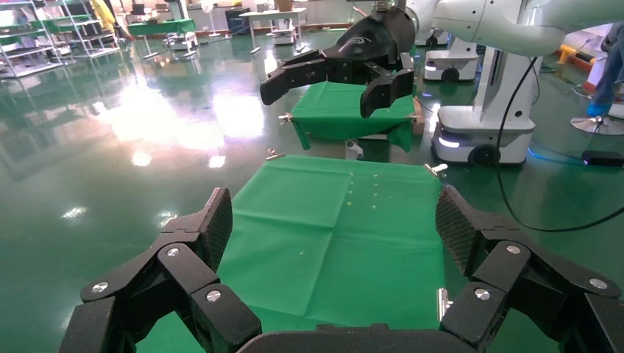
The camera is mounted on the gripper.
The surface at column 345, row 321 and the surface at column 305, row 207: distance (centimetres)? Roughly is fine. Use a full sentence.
The direct distance between the surface at column 345, row 321 and the surface at column 305, row 207 works out to 37 centimeters.
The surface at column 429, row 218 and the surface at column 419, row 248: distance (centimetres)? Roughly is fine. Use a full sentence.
The direct distance between the surface at column 429, row 218 and the surface at column 419, row 248 works out to 13 centimeters.
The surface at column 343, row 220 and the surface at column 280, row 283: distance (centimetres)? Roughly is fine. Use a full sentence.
The direct distance between the surface at column 343, row 220 and the surface at column 280, row 283 works out to 26 centimeters.
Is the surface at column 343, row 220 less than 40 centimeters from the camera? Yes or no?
No
